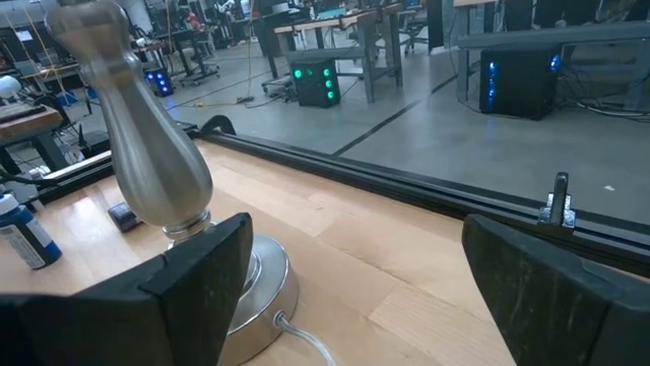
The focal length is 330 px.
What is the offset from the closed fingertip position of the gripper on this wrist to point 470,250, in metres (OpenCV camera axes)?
(0.034, 0.002, -0.009)

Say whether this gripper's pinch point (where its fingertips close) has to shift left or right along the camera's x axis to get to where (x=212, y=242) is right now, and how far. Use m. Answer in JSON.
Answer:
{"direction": "left", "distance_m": 0.039}

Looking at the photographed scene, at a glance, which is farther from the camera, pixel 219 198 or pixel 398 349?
pixel 219 198

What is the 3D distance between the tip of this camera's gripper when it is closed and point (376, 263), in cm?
20.3

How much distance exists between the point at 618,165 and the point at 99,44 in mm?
2021

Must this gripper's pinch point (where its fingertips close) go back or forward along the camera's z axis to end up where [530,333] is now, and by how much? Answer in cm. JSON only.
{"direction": "back", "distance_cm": 3.4}

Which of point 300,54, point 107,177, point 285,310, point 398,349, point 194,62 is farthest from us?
point 194,62

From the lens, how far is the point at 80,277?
374 mm

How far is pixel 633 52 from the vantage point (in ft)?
7.144

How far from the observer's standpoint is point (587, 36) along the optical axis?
1.820 m

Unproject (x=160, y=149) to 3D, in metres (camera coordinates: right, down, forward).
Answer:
(-0.106, -0.022, 0.210)

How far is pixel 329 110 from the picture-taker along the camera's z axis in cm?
287.5

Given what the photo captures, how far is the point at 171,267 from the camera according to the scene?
0.068m

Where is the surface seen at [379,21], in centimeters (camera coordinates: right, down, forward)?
(43.0, -129.8, 261.5)

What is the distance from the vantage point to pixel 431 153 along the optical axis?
1.919 m

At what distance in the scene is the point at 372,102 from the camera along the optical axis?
284.7 cm

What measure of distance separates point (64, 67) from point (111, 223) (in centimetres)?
315.1

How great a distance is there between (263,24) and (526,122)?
7.848 feet

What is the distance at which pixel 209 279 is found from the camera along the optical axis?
0.253ft

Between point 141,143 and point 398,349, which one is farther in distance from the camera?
point 398,349

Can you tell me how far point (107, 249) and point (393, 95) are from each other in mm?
2781

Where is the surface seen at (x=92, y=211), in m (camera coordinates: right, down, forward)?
(-0.370, 0.045, 0.516)

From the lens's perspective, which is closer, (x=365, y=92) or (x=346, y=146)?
(x=346, y=146)

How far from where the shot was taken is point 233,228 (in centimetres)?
9.1

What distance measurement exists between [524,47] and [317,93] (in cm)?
166.4

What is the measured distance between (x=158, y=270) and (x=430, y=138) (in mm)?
2154

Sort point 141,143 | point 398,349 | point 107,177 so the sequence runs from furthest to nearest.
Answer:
point 107,177
point 398,349
point 141,143
